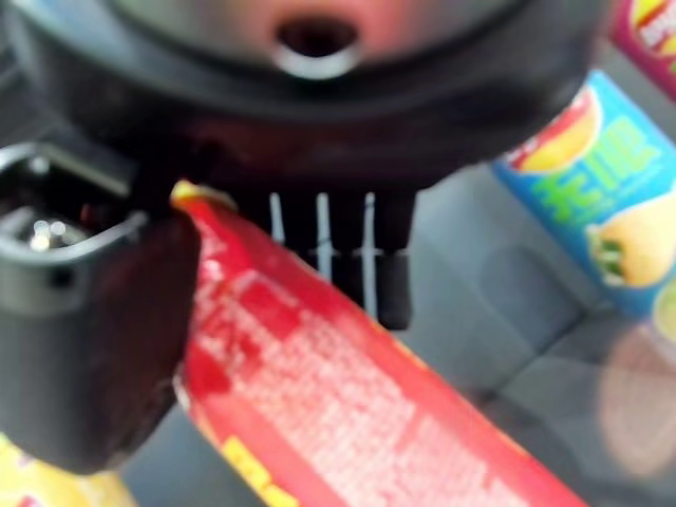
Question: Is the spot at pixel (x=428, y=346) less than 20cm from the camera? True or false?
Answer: False.

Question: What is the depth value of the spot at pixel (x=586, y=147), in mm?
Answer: ~139mm.

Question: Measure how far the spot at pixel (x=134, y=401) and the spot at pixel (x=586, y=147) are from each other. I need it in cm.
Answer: ~18.6cm.

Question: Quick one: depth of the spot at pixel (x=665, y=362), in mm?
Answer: ~169mm.

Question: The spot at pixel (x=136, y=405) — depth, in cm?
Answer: ~6.9cm.

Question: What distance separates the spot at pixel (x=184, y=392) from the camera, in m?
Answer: ~0.079m.

